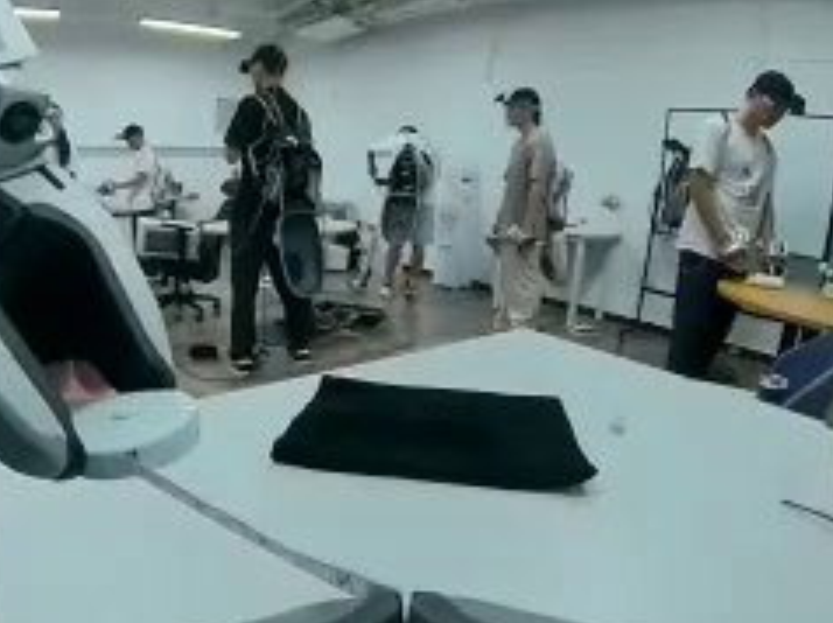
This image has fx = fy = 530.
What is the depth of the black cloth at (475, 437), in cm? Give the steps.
Physical span ~ 33.9 cm
Opposite edges: (294, 422), (580, 447)
Apparent span = sqrt((580 - 294)**2 + (447 - 422)**2) = 287 px
Depth = focal length * physical span / apparent span = 530 * 33.9 / 287 = 62.6 cm
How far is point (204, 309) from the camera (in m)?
4.09
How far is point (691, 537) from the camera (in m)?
0.45
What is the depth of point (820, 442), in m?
0.65
